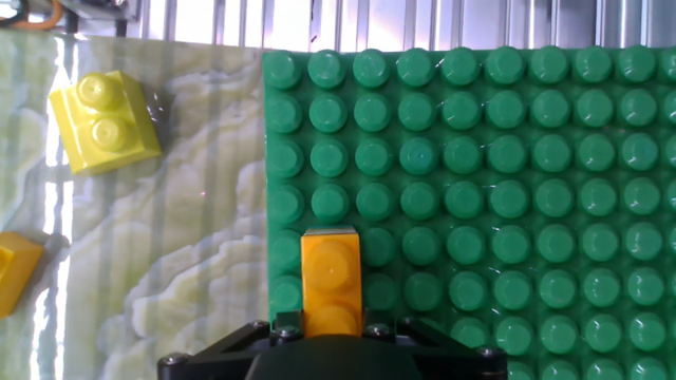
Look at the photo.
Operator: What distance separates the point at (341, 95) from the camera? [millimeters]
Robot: 200
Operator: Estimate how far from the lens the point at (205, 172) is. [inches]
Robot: 15.4
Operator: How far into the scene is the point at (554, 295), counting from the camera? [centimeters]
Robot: 21.4
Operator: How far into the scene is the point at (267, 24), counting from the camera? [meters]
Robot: 0.397
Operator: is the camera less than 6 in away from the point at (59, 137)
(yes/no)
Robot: no
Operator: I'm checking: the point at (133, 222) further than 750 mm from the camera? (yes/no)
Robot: no
